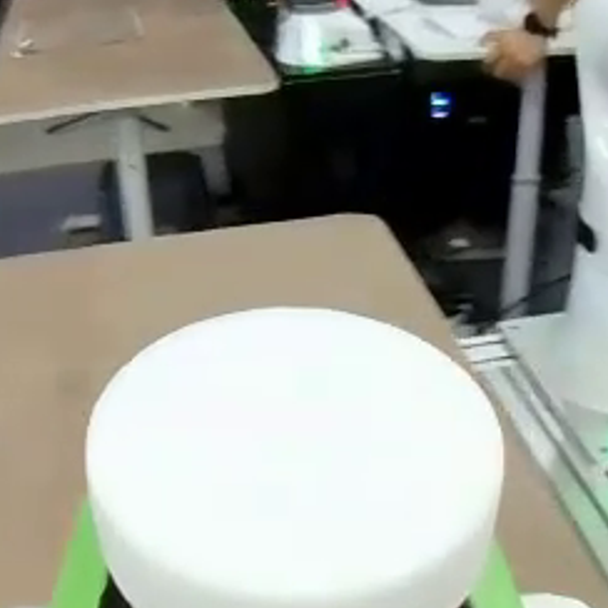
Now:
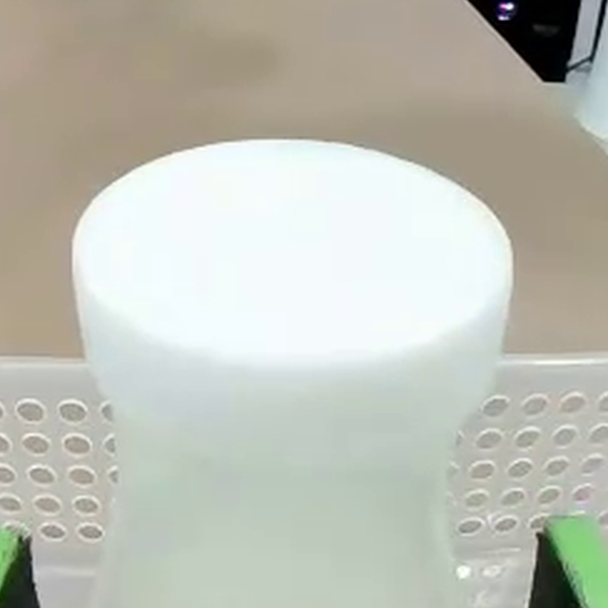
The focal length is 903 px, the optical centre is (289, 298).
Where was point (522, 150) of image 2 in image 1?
out of view
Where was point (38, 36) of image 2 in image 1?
out of view
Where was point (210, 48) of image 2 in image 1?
hidden
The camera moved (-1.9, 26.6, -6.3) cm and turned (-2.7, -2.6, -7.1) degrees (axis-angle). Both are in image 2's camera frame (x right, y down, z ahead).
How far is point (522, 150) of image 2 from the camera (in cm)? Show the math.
Same point in image 1: out of view, so can't triangulate
Depth ≈ 55.5 cm
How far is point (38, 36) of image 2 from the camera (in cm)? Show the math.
Same point in image 1: out of view, so can't triangulate
Depth ≈ 72.6 cm
